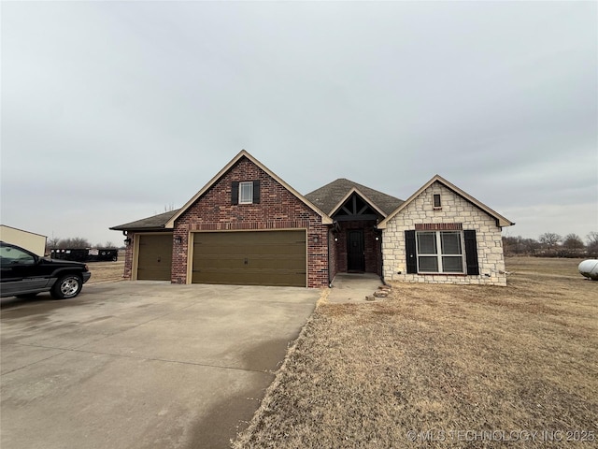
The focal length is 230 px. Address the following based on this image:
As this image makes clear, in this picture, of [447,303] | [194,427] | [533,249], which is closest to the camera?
[194,427]

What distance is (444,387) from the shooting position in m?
2.61

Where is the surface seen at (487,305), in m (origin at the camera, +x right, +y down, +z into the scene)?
(5.36, 2.30, 6.50)

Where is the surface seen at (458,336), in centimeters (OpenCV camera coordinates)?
(292, 205, 419)

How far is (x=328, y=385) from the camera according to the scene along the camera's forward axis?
266 cm

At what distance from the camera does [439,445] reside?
1.83 meters

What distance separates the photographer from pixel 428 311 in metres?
5.93

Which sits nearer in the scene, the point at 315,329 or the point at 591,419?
the point at 591,419

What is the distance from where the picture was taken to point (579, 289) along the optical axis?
888cm

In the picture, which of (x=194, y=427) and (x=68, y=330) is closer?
(x=194, y=427)

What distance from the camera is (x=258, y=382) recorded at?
2.77m

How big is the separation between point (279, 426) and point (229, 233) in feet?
30.1

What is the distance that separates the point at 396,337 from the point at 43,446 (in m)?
4.48

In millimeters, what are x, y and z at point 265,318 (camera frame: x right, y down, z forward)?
(-777, 2199, 5348)

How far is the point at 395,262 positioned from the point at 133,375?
34.3 feet

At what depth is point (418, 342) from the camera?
3.90m

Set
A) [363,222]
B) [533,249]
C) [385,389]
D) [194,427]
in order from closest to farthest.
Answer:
[194,427] → [385,389] → [363,222] → [533,249]

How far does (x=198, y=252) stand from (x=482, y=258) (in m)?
12.9

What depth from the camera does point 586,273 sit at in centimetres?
1166

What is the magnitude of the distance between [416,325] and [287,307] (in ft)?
10.5

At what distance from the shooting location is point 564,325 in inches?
187

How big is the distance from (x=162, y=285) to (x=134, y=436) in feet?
31.6
